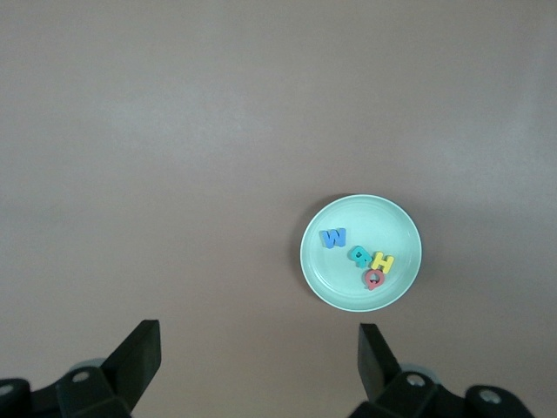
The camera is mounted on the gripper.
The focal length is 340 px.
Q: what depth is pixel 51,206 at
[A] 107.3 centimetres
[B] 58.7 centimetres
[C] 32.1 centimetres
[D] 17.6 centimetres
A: B
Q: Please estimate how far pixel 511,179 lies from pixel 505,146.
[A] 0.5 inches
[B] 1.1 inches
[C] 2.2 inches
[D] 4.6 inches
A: C
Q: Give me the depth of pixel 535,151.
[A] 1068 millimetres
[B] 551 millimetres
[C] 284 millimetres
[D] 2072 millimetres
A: B
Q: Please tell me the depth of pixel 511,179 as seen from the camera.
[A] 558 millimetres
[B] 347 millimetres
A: A
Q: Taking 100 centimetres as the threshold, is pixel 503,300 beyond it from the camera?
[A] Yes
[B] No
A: B
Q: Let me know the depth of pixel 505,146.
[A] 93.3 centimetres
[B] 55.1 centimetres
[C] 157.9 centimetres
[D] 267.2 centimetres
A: B
